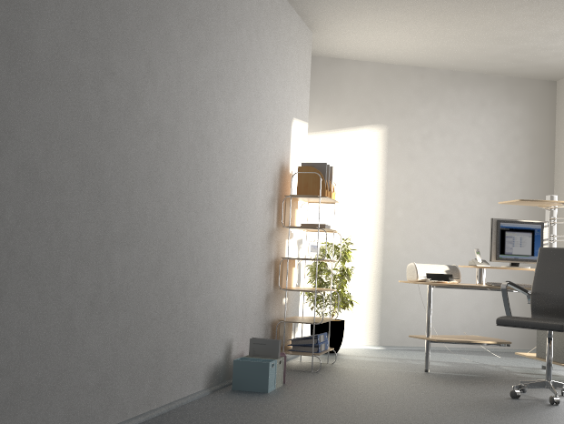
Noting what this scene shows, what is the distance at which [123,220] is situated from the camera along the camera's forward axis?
154 inches

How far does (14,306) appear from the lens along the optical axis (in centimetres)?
306

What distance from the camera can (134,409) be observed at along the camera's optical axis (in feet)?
13.5

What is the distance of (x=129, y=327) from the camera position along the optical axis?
4.01 metres

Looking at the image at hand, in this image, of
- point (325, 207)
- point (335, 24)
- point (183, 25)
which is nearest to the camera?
point (183, 25)

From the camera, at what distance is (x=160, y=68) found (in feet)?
14.0

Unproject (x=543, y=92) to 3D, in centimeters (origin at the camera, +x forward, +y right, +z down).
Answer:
(886, 290, -132)

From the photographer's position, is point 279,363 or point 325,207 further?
point 325,207

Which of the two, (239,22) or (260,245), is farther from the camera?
(260,245)

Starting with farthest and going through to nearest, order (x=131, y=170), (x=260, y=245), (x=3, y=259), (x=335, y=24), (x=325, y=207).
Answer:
(x=325, y=207) > (x=335, y=24) > (x=260, y=245) > (x=131, y=170) > (x=3, y=259)

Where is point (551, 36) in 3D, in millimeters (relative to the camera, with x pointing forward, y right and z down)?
(7245, 2446, -1585)

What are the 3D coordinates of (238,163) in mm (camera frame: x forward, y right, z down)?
(5556, -300, -335)

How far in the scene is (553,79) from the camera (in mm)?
8835

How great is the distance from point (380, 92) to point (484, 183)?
4.92ft

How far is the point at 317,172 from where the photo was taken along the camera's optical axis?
6.59 metres

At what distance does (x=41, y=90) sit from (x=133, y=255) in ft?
3.66

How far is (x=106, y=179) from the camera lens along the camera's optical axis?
3.73 meters

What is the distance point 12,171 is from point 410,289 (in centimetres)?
598

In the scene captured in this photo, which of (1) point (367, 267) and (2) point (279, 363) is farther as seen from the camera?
(1) point (367, 267)

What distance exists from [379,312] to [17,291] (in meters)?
5.69

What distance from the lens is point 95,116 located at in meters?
3.61

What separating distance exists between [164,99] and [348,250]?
153 inches

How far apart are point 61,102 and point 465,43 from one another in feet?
16.9
